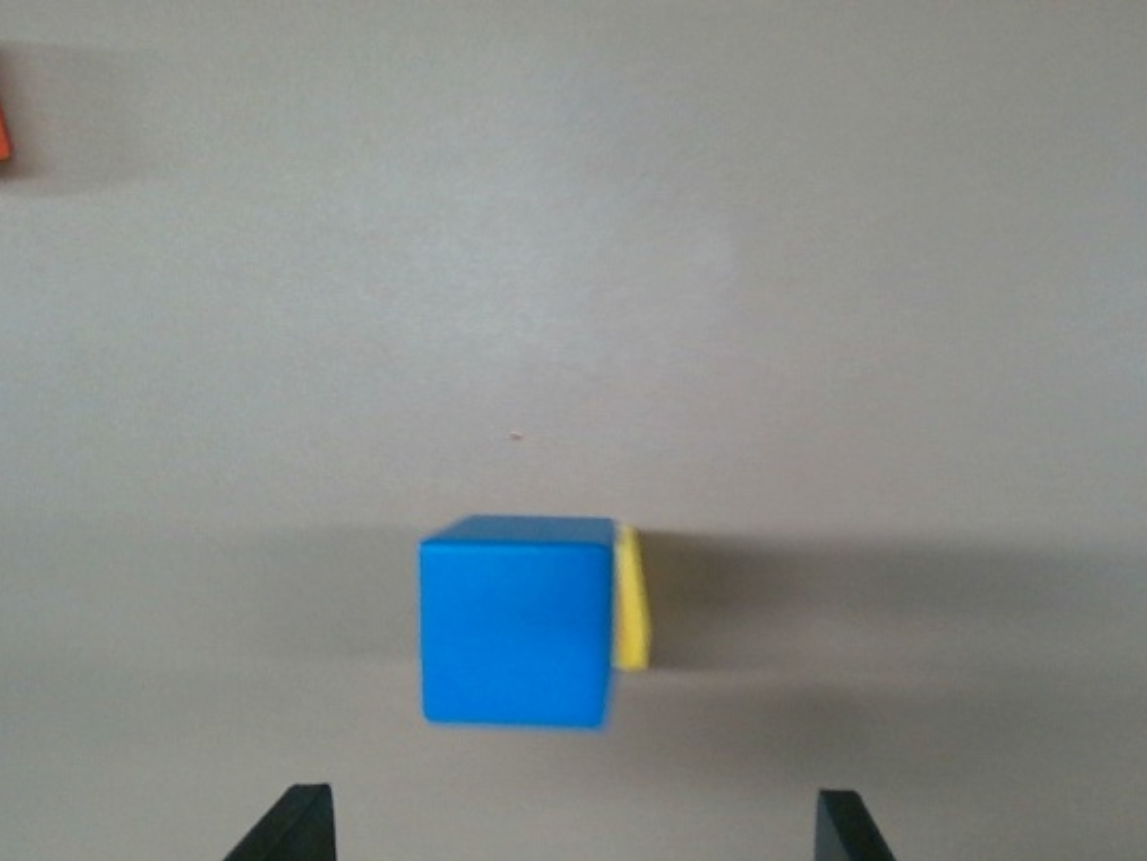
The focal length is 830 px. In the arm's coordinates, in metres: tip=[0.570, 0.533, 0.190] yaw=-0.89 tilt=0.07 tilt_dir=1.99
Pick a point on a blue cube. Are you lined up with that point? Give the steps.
Blue cube: at (517, 621)
Where the gripper would land: (633, 628)
Gap right in the picture ≈ -0.022 m
Gap up in the picture ≈ 0.029 m
Picture right, in the arm's axes = (cos(yaw), sin(yaw)) = (cos(-0.89), sin(-0.89)) = (0.629, -0.777)
Picture up, in the arm's axes = (-sin(yaw), cos(yaw)) = (0.777, 0.629)
Move = gap right × picture right + gap up × picture up = -0.022 × (0.629, -0.777) + 0.029 × (0.777, 0.629) = (0.009, 0.035) m
Target = tip + move = (0.570, 0.533) + (0.009, 0.035) = (0.579, 0.568) m
Distance to move = √(0.009² + 0.035²) = 0.036 m
Lined up (within 0.02 m)? 0.036 ≥ 0.02, so no
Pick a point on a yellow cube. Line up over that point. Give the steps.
Yellow cube: at (631, 600)
Where the gripper would land: (633, 628)
Gap right in the picture ≈ -0.001 m
Gap up in the picture ≈ 0.010 m
Picture right, in the arm's axes = (cos(yaw), sin(yaw)) = (cos(-0.89), sin(-0.89)) = (0.629, -0.777)
Picture up, in the arm's axes = (-sin(yaw), cos(yaw)) = (0.777, 0.629)
Move = gap right × picture right + gap up × picture up = -0.001 × (0.629, -0.777) + 0.010 × (0.777, 0.629) = (0.007, 0.007) m
Target = tip + move = (0.570, 0.533) + (0.007, 0.007) = (0.577, 0.540) m
Distance to move = √(0.007² + 0.007²) = 0.010 m
Lined up before the move (within 0.02 m)? 0.010 < 0.02, so yes
